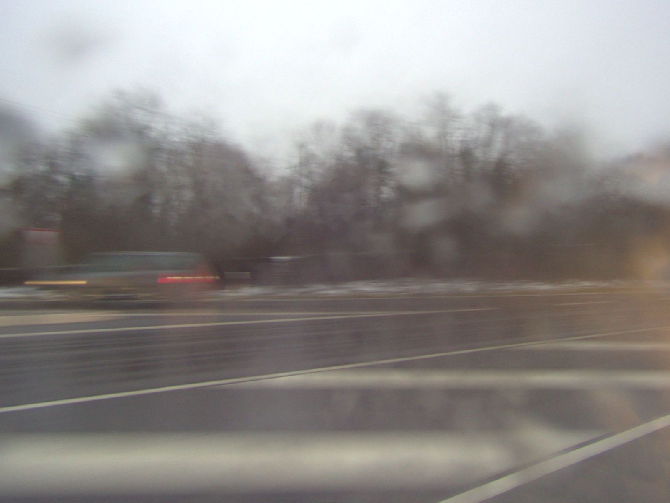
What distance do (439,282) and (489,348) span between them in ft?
49.9

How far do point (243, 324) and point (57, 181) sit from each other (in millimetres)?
12997

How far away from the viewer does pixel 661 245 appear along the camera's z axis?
31.0 meters

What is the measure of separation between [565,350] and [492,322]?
61.1 feet

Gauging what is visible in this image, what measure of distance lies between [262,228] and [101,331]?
543 inches

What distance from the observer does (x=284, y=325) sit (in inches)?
367

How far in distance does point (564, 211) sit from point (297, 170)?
845 inches

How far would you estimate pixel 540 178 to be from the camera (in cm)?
2608

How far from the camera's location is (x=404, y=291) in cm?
2033

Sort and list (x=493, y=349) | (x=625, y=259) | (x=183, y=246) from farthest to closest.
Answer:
(x=625, y=259) > (x=183, y=246) > (x=493, y=349)

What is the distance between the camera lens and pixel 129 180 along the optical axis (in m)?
25.8

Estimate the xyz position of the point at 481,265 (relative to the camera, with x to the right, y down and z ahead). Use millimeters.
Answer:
(8515, 815, 24027)

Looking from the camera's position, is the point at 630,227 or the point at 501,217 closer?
the point at 501,217

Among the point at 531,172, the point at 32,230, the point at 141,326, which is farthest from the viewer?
the point at 531,172

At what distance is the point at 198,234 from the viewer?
67.9 feet

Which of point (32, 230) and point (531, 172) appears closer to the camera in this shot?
point (32, 230)

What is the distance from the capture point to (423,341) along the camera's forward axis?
22817mm

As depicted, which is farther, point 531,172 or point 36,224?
point 531,172

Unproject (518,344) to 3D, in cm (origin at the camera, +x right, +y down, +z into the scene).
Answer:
(325, 158, 731)

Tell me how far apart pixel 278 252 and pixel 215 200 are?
4163mm

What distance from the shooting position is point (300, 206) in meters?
21.3

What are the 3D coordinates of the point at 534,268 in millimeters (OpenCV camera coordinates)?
(12185, 985, 25203)

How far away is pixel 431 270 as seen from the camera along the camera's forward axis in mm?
23003
